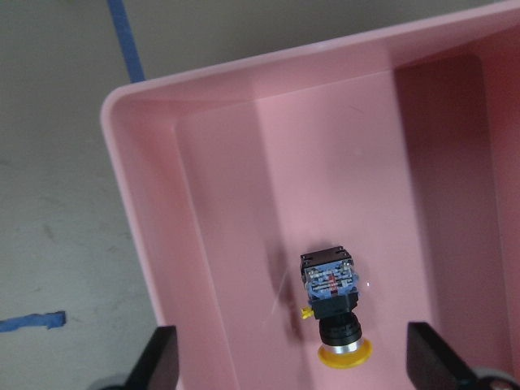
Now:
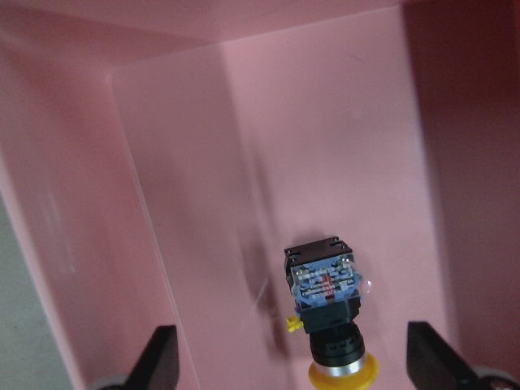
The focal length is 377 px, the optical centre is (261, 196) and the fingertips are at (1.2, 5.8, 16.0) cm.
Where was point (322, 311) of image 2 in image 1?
[328, 302]
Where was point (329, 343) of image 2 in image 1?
[333, 327]
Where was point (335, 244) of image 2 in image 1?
[340, 251]
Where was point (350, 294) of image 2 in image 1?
[349, 290]
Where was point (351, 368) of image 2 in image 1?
[350, 347]
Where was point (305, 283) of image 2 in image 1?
[315, 280]
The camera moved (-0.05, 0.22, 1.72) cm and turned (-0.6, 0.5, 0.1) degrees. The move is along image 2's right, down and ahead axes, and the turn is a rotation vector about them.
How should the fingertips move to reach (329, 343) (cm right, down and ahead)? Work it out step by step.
Same point in image 1: (333, 327)
Lens distortion: too large to triangulate
Depth ≈ 17.5 cm
Right of the camera = (x - centre x) * depth / focal length = (329 - 261) * 17.5 / 377 = 3.2 cm
Down from the camera = (y - centre y) * depth / focal length = (343 - 196) * 17.5 / 377 = 6.8 cm
Offset = (right, down, depth) - fingertips = (3.2, 6.8, 17.5) - (1.2, 5.8, 16.0) = (2.0, 1.0, 1.5) cm
If I closed now, would that point be between the fingertips? maybe
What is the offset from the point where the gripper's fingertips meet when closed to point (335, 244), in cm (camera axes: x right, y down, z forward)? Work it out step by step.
Same point in image 1: (340, 251)
Lens distortion: small
Without the rotation = (340, 251) rotated by (0.6, -0.5, -0.1) degrees = (337, 247)
Disparity in y = 247 - 244 = 3 px, too small to triangulate
Depth ≈ 19.9 cm
Right of the camera = (x - centre x) * depth / focal length = (335 - 261) * 19.9 / 377 = 3.9 cm
Down from the camera = (y - centre y) * depth / focal length = (244 - 196) * 19.9 / 377 = 2.5 cm
Offset = (right, down, depth) - fingertips = (3.9, 2.5, 19.9) - (1.2, 5.8, 16.0) = (2.7, -3.3, 3.9) cm
If I closed now, would that point be between the fingertips? no
